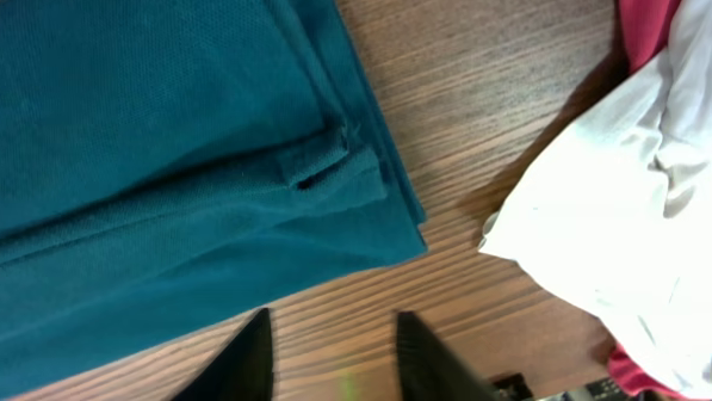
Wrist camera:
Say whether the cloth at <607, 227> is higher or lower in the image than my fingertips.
Higher
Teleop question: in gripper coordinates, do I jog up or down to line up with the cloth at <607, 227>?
Down
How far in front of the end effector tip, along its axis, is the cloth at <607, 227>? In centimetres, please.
11.0 cm
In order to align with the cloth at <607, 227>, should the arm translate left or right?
Right
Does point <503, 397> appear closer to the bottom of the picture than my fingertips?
Yes
